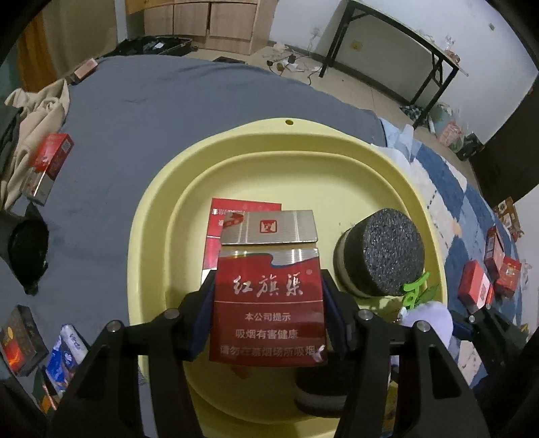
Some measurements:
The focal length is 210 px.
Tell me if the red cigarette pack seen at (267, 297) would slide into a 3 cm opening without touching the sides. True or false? false
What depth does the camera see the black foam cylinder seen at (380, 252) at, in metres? 0.120 m
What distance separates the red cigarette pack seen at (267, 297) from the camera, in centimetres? 9.3 cm
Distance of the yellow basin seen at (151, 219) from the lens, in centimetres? 12.3 cm
